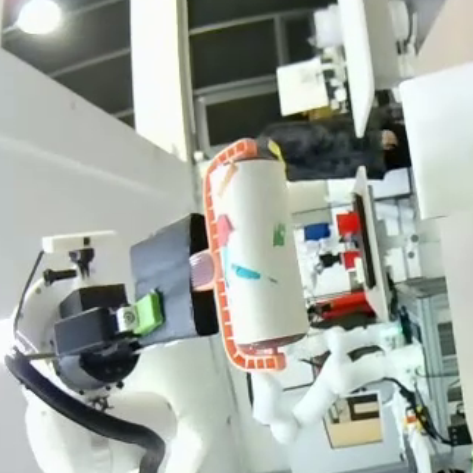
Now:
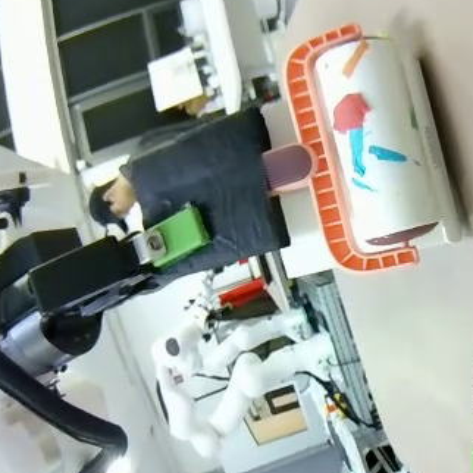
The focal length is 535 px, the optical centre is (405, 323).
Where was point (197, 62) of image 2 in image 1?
[325, 73]
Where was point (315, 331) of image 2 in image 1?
[407, 342]
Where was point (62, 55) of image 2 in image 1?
[192, 48]
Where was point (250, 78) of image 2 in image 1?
[381, 89]
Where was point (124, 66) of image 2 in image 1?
[253, 67]
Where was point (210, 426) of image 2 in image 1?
[292, 415]
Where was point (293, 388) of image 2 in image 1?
[376, 397]
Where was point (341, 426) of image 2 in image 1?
[417, 440]
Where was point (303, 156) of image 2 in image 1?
moved
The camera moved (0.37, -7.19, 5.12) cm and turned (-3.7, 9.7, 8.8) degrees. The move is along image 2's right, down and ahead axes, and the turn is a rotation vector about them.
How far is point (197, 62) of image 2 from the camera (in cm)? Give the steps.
Match in image 1: (325, 73)
Lens distortion: too large to triangulate
Depth: about 402.5 cm
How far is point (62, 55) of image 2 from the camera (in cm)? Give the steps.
Match in image 1: (192, 48)
Lens distortion: too large to triangulate
Depth: about 436.1 cm
